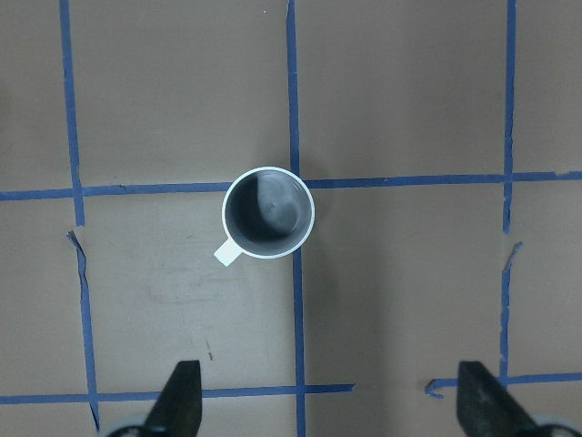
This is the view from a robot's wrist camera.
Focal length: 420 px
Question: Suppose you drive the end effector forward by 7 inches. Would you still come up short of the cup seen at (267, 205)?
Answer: Yes.

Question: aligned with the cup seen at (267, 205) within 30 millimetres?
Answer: No.

